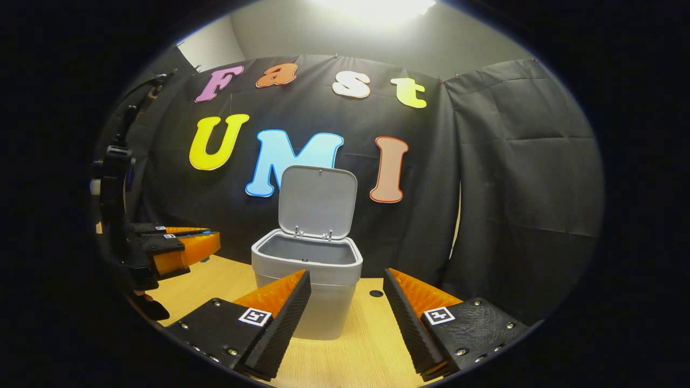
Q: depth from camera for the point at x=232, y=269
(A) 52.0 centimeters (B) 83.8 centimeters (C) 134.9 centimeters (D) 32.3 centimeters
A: A
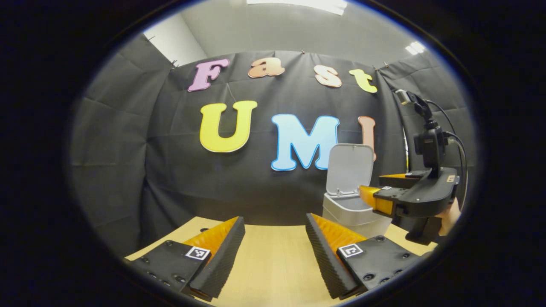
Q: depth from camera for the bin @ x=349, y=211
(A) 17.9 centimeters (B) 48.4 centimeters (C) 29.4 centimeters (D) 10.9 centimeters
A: C
